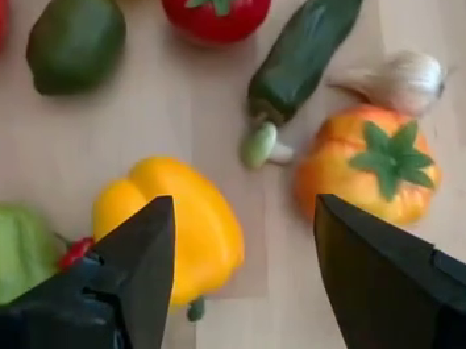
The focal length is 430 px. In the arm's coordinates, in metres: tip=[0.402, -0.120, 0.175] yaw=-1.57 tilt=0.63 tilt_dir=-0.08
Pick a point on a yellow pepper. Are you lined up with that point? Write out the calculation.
Yellow pepper: at (206, 232)
Spot straight below the gripper: (205, 240)
Gap right in the picture ≈ 0.001 m
Gap up in the picture ≈ 0.005 m
Picture right, in the arm's axes = (cos(yaw), sin(yaw)) = (cos(-1.57), sin(-1.57)) = (0.001, -1.000)
Picture up, in the arm's axes = (-sin(yaw), cos(yaw)) = (1.000, 0.001)
Move = gap right × picture right + gap up × picture up = 0.001 × (0.001, -1.000) + 0.005 × (1.000, 0.001) = (0.005, -0.001) m
Target = tip + move = (0.402, -0.120) + (0.005, -0.001) = (0.407, -0.121) m
Length of the move = √(0.005² + (-0.001)²) = 0.005 m
Lined up (within 0.02 m)? 0.005 < 0.02, so yes
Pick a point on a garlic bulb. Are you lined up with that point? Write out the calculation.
Garlic bulb: at (396, 80)
Spot straight below the gripper: (205, 240)
Gap right in the picture ≈ 0.125 m
Gap up in the picture ≈ 0.102 m
Picture right, in the arm's axes = (cos(yaw), sin(yaw)) = (cos(-1.57), sin(-1.57)) = (0.001, -1.000)
Picture up, in the arm's axes = (-sin(yaw), cos(yaw)) = (1.000, 0.001)
Move = gap right × picture right + gap up × picture up = 0.125 × (0.001, -1.000) + 0.102 × (1.000, 0.001) = (0.102, -0.125) m
Target = tip + move = (0.402, -0.120) + (0.102, -0.125) = (0.504, -0.245) m
Length of the move = √(0.102² + (-0.125)²) = 0.161 m
Lined up (within 0.02 m)? 0.161 ≥ 0.02, so no
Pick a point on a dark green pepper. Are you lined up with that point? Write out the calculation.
Dark green pepper: at (306, 41)
Spot straight below the gripper: (205, 240)
Gap right in the picture ≈ 0.069 m
Gap up in the picture ≈ 0.129 m
Picture right, in the arm's axes = (cos(yaw), sin(yaw)) = (cos(-1.57), sin(-1.57)) = (0.001, -1.000)
Picture up, in the arm's axes = (-sin(yaw), cos(yaw)) = (1.000, 0.001)
Move = gap right × picture right + gap up × picture up = 0.069 × (0.001, -1.000) + 0.129 × (1.000, 0.001) = (0.129, -0.069) m
Target = tip + move = (0.402, -0.120) + (0.129, -0.069) = (0.531, -0.189) m
Length of the move = √(0.129² + (-0.069)²) = 0.146 m
Lined up (within 0.02 m)? 0.146 ≥ 0.02, so no
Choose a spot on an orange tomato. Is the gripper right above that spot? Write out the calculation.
Orange tomato: at (366, 162)
Spot straight below the gripper: (205, 240)
Gap right in the picture ≈ 0.088 m
Gap up in the picture ≈ 0.042 m
Picture right, in the arm's axes = (cos(yaw), sin(yaw)) = (cos(-1.57), sin(-1.57)) = (0.001, -1.000)
Picture up, in the arm's axes = (-sin(yaw), cos(yaw)) = (1.000, 0.001)
Move = gap right × picture right + gap up × picture up = 0.088 × (0.001, -1.000) + 0.042 × (1.000, 0.001) = (0.042, -0.088) m
Target = tip + move = (0.402, -0.120) + (0.042, -0.088) = (0.444, -0.208) m
Length of the move = √(0.042² + (-0.088)²) = 0.098 m
Lined up (within 0.02 m)? 0.098 ≥ 0.02, so no
